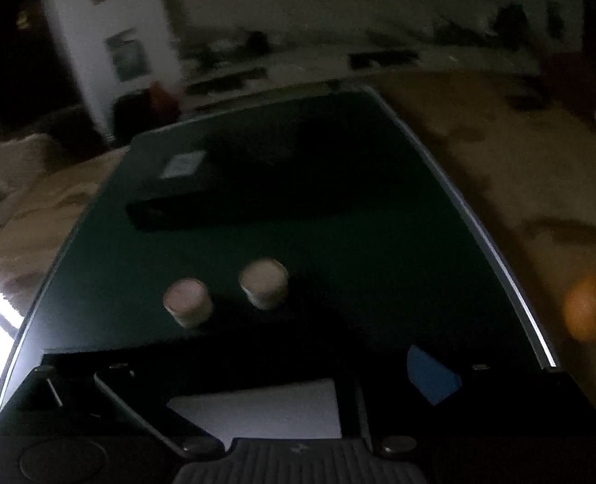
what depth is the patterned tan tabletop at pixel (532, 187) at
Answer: I'd estimate 386 millimeters.
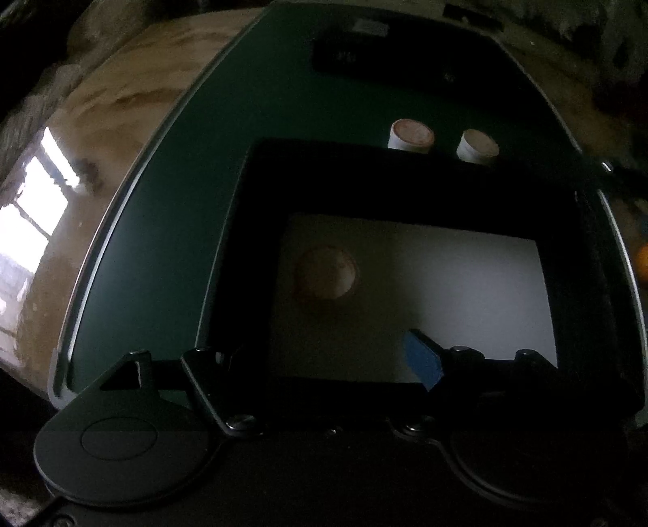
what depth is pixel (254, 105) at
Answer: I'd estimate 296 millimeters.
